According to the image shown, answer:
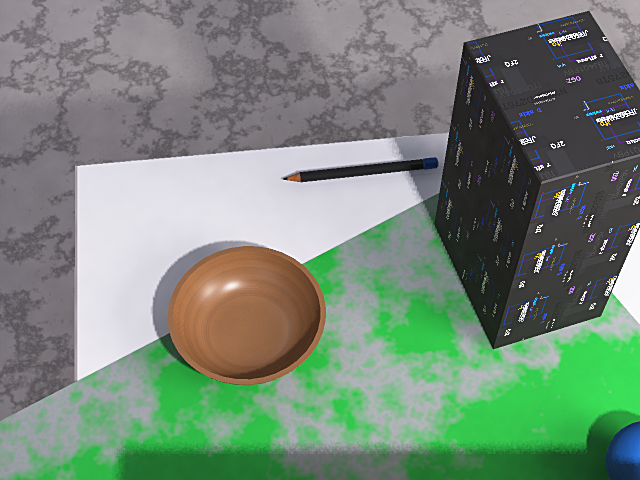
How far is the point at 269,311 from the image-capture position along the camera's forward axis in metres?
0.648

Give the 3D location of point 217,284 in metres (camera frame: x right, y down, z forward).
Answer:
(-0.059, 0.026, 0.651)

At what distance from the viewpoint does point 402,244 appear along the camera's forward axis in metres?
0.678

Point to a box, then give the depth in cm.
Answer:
(541, 176), 50.7 cm

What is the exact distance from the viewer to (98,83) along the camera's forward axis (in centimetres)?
159.5

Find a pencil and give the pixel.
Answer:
(364,170)

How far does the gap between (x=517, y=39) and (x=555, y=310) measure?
158mm

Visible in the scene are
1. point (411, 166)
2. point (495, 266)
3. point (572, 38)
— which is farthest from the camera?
point (411, 166)

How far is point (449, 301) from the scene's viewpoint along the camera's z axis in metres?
0.657

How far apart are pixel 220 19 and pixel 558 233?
3.897ft

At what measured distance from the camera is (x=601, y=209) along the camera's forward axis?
0.544 metres

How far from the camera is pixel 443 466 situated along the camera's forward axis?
1.975 ft

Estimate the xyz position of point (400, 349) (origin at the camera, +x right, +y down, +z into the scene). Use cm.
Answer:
(4.5, 6.2, 64.0)

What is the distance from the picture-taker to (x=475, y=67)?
545 millimetres

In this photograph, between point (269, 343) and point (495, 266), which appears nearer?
point (495, 266)

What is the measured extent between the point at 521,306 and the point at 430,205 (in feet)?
0.370

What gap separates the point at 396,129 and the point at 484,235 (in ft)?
3.167

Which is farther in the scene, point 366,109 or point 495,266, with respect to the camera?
point 366,109

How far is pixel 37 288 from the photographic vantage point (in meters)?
1.413
